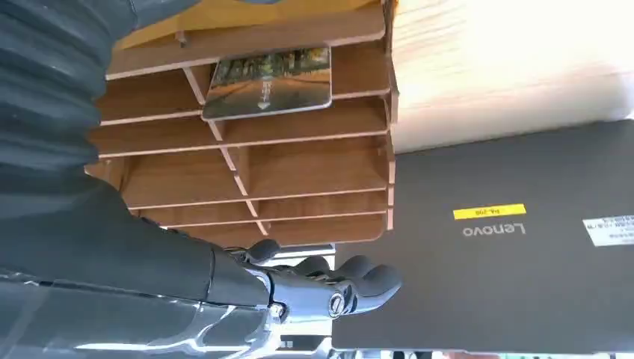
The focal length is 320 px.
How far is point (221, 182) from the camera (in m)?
0.233
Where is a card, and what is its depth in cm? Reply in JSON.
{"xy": [267, 82], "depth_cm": 13.8}
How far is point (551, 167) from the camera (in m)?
0.370
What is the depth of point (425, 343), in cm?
30.5
